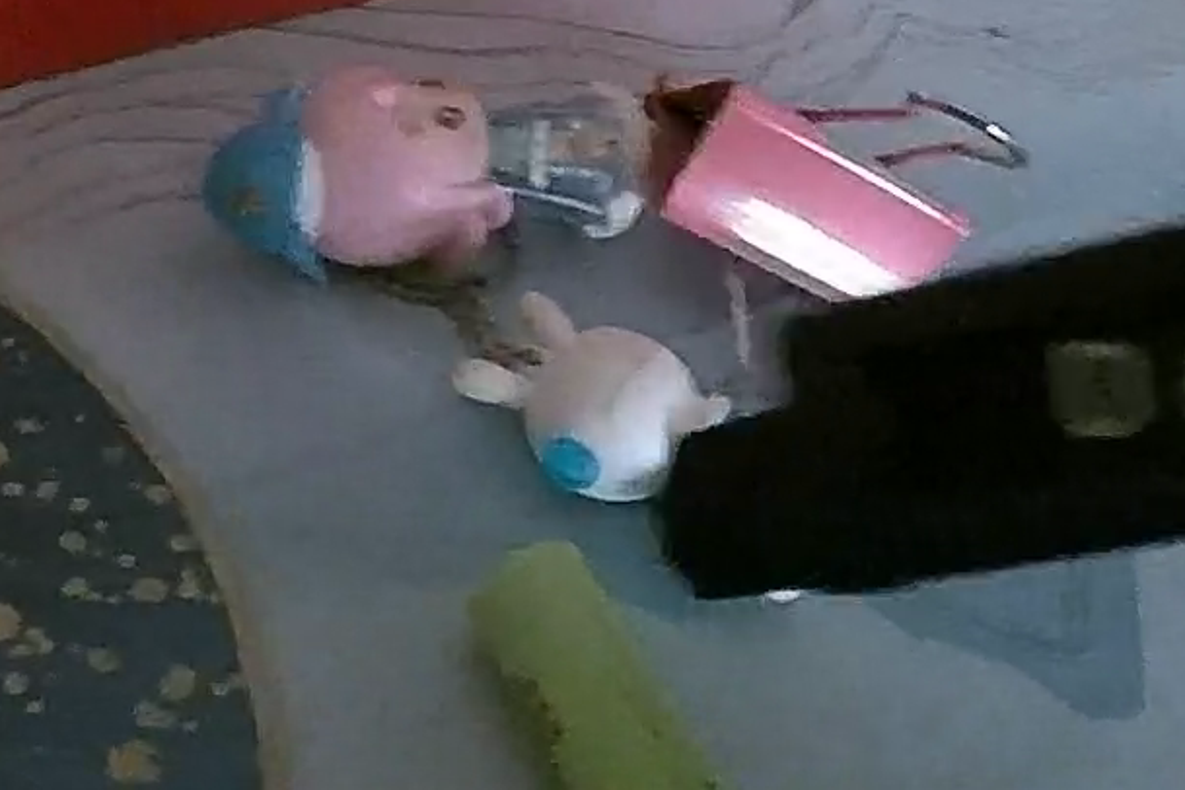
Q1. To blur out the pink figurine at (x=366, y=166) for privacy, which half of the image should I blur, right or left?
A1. left

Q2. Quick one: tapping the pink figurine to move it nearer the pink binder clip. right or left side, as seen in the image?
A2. left

